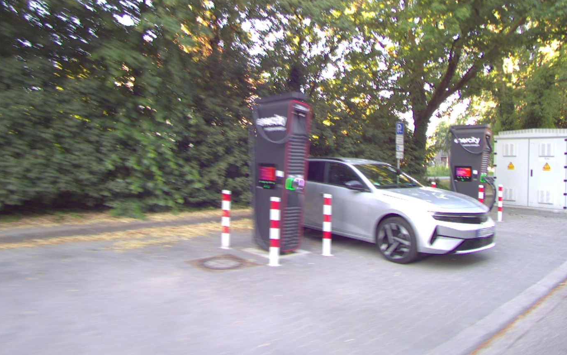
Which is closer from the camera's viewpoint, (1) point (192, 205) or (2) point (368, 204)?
(2) point (368, 204)

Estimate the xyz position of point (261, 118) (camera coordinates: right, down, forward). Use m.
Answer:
(-0.35, -0.88, 6.41)

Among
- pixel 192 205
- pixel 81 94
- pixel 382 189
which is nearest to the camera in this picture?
pixel 382 189

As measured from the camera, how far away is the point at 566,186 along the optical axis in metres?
12.8

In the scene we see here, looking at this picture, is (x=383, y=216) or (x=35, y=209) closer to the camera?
(x=383, y=216)

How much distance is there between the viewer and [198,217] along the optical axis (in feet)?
28.2

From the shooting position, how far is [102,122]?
796cm

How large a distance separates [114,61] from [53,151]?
197cm

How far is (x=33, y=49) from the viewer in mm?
7177

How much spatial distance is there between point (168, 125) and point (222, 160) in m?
1.63

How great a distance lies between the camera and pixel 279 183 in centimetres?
597

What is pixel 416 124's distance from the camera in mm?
17193

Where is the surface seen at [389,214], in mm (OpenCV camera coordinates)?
(1607, 535, 6363)

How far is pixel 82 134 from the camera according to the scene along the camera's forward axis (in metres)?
7.72

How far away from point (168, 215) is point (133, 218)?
2.50 feet

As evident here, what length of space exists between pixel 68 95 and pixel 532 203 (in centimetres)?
1352

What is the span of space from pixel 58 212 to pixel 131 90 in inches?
121

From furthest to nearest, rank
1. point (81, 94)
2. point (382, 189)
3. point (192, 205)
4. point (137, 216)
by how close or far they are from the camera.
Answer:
point (192, 205) > point (137, 216) > point (81, 94) > point (382, 189)

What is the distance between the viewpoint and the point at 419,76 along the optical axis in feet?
59.8

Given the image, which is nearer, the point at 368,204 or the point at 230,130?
the point at 368,204

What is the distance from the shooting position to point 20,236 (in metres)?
6.32

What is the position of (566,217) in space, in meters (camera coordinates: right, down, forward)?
(7.66, 1.03, 11.53)

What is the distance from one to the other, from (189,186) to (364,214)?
4.45 metres
